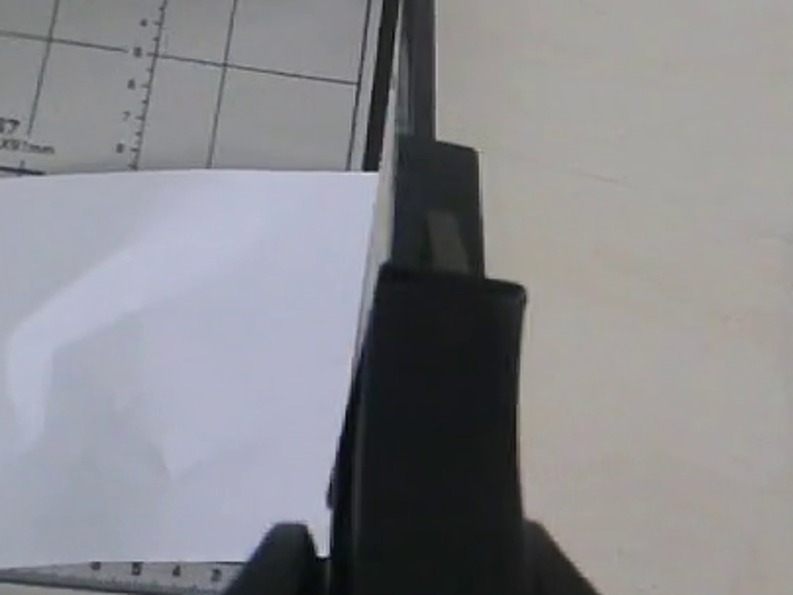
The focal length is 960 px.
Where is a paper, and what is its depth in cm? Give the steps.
Pixel: (120, 348)
Edges: (117, 175), (127, 560)
Apparent span = sqrt((127 - 117)**2 + (560 - 175)**2) = 385 px
Actual span ~ 10.5 cm
Distance from the camera = focal length * actual span / apparent span = 960 * 10.5 / 385 = 26.2 cm
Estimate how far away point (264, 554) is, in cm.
10.5
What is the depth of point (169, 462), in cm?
25.1
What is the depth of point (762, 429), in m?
0.315
